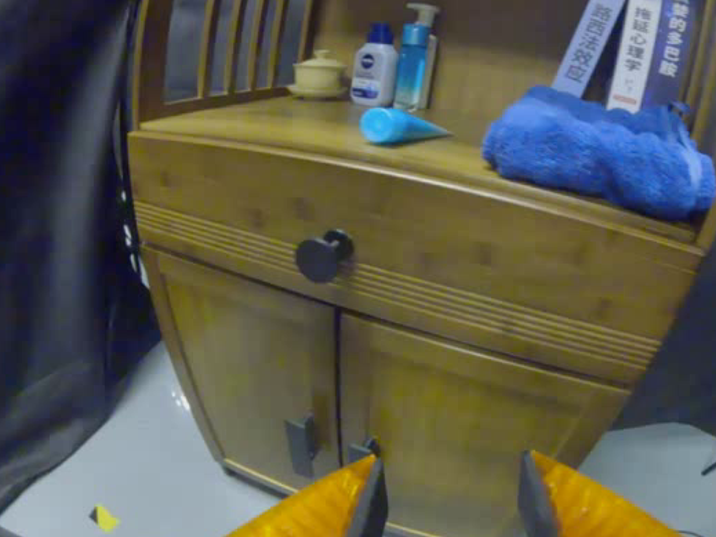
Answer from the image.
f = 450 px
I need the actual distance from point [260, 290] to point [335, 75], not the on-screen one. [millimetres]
About 375 millimetres, straight-line.
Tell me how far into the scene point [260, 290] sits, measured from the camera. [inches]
It's 17.4 inches away.
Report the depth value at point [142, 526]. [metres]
It's 0.630 metres away.
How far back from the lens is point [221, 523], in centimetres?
Roughly 66.5 centimetres.
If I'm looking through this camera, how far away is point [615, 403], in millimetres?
Looks like 340 millimetres.
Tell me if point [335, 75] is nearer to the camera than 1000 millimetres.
yep
